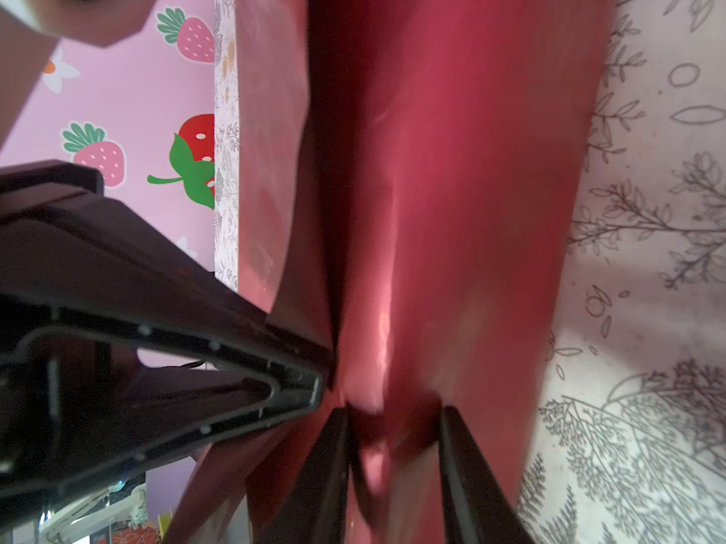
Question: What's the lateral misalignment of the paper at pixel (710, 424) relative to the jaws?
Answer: My estimate is 8.5 cm to the right.

